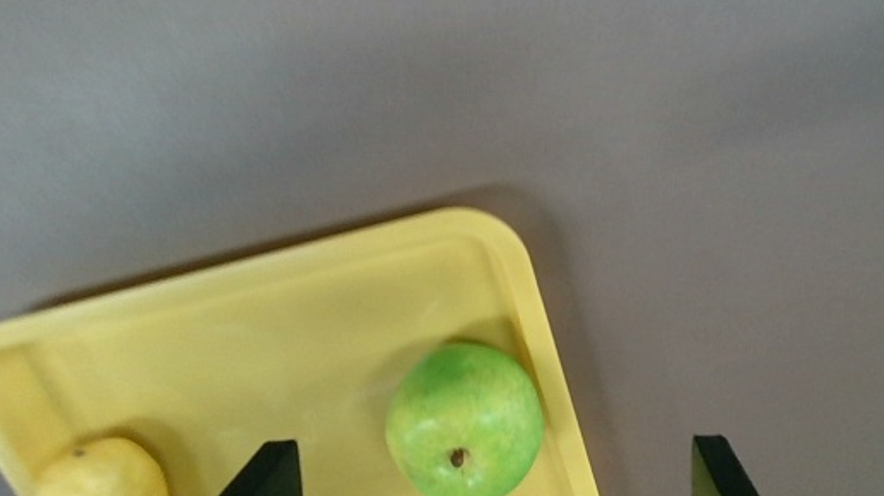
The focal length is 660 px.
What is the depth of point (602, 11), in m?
0.32
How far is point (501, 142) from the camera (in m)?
0.35
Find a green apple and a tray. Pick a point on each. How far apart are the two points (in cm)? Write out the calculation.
Green apple: pixel (465, 419), depth: about 32.5 cm
Tray: pixel (204, 365), depth: about 38.7 cm
Difference across the image: about 16.2 cm
Depth difference = 38.7 - 32.5 = 6.2 cm
Total distance = sqrt(difference across the image^2 + depth difference^2) = sqrt(16.2^2 + 6.2^2) = 17.3 cm
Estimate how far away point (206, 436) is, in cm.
40.4
